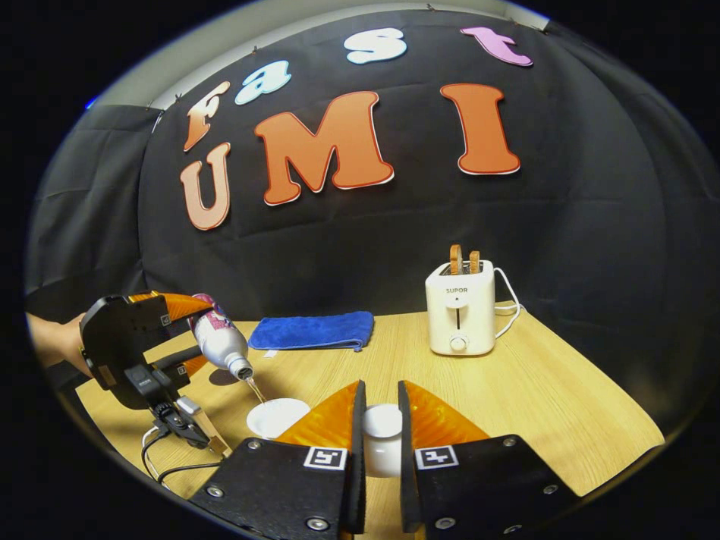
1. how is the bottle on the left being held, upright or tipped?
tipped, neck pointing down
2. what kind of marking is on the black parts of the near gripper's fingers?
Each one has a square black-and-white fiducial-style tag.
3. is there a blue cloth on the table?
Yes, a blue cloth is lying toward the back of the table.
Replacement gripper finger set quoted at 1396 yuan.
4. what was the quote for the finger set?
1396 yuan
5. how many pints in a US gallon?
8 pints
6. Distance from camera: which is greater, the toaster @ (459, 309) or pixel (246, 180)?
Pixel (246, 180).
